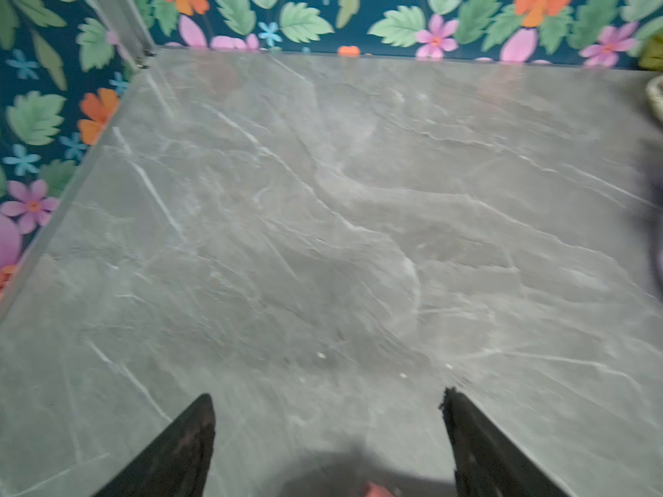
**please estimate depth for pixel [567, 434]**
8.2 inches

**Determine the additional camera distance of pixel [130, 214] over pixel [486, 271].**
1.6 inches

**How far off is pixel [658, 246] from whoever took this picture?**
10.7 inches

